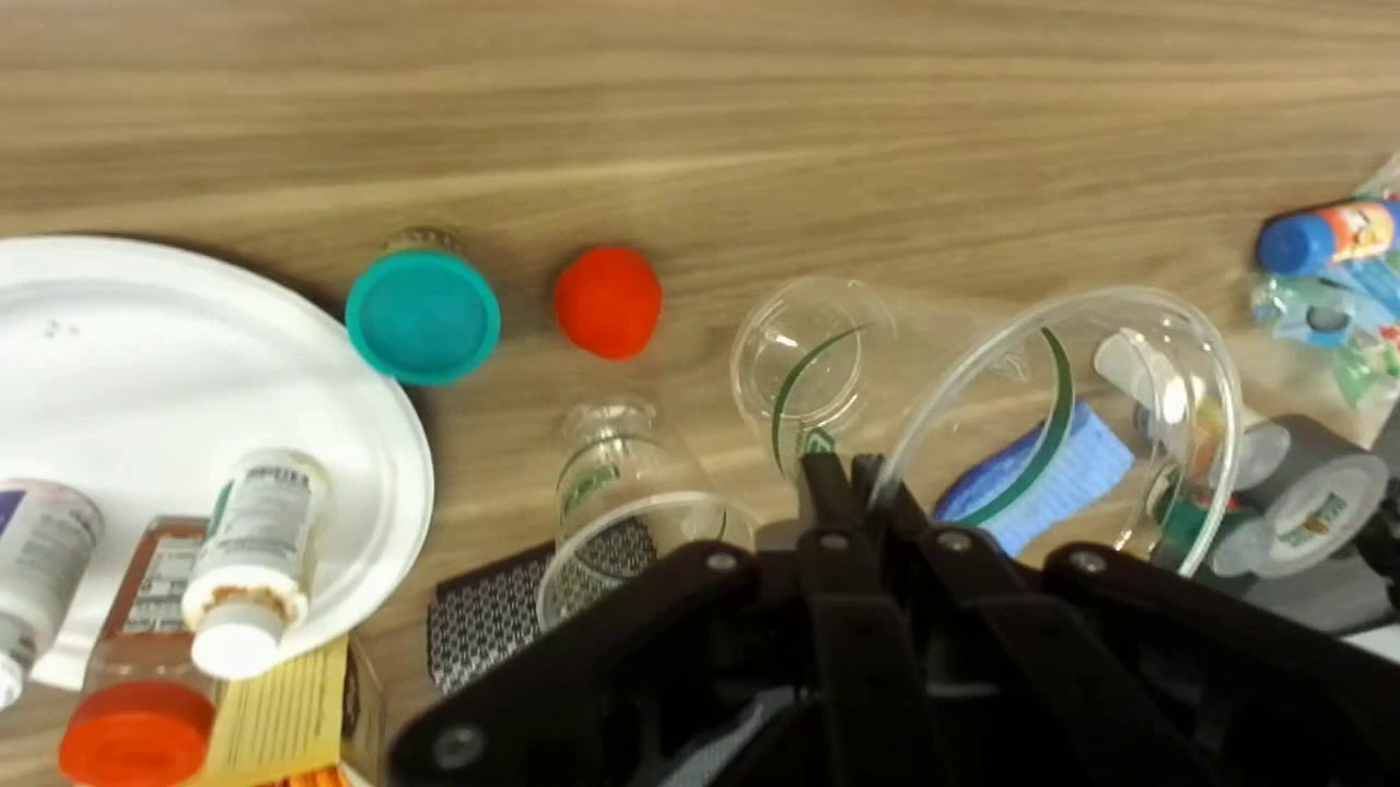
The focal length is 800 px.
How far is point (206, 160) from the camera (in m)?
0.28
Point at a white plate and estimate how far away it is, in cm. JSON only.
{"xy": [177, 364], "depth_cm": 31.5}
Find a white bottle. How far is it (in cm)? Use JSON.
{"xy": [245, 599], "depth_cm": 28.4}
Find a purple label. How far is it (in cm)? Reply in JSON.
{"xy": [12, 498], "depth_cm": 30.9}
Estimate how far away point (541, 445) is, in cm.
38.5
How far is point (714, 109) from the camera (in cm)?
32.3
